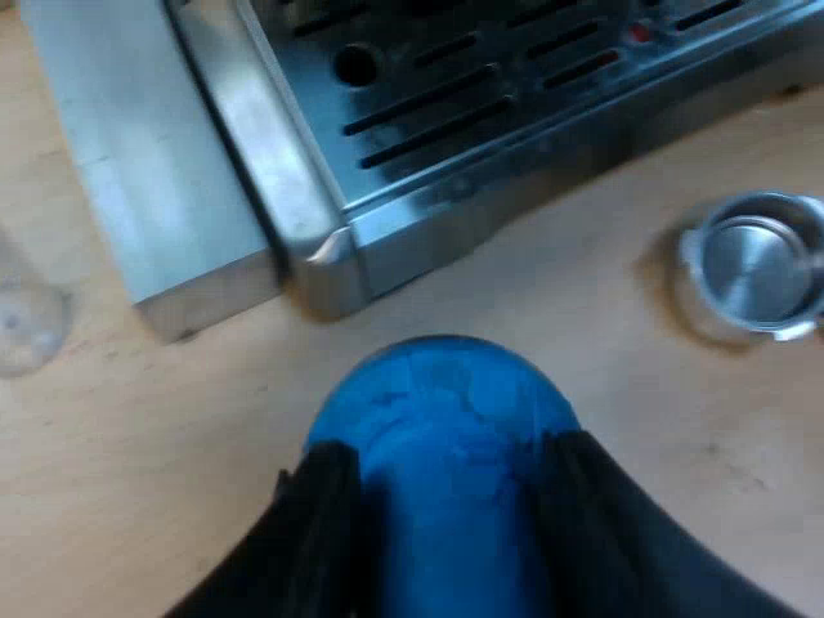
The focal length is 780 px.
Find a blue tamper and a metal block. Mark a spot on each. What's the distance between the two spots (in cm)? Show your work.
Blue tamper: at (444, 394), depth: about 12.1 cm
Metal block: at (156, 169), depth: about 29.6 cm
Offset across the image: about 12.5 cm
Depth offset = 29.6 - 12.1 = 17.5 cm
Total distance = sqrt(offset across the image^2 + depth offset^2) = sqrt(12.5^2 + 17.5^2) = 21.5 cm
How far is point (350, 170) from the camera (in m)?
0.295
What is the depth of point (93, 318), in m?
0.328
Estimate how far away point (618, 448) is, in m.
0.329
